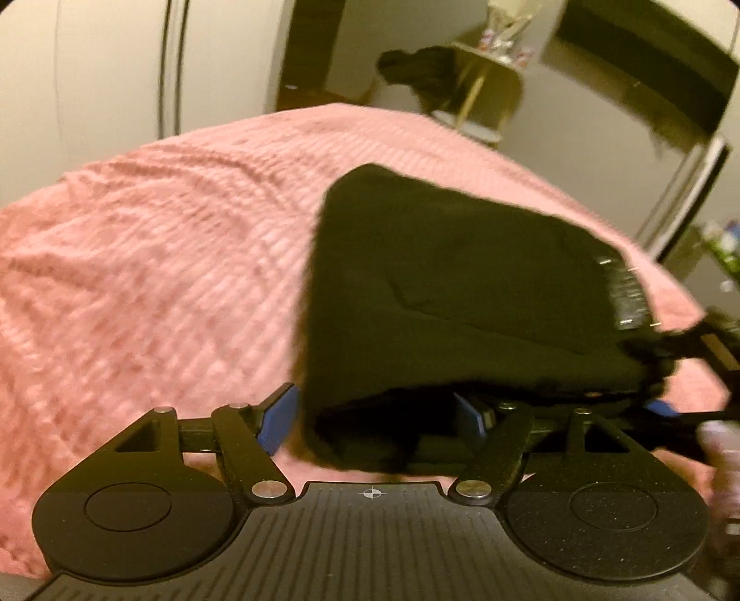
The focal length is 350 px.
1. Is the small gold-legged side table at column 486, row 70 nearer the camera than pixel column 247, row 234, or is it the reverse?
pixel column 247, row 234
2. How far is the dark garment at column 421, row 70 from me, looking through this camera in inches?
58.0
3. Guess how far the pink ribbed blanket at column 162, row 259 is from the lens. (in inches)
9.0
4. Who's closer to the camera, pixel column 446, row 524 or pixel column 484, row 168?
pixel column 446, row 524
5. Less than 40 inches from the camera: is that where pixel column 517, row 73 is? Answer yes or no.
no
6. Depth check: which is nearer the camera, pixel column 246, row 99 or pixel column 580, row 154?
pixel column 246, row 99
7. Compute the depth of pixel column 440, row 77 in camera coordinates. (in inches)
58.7
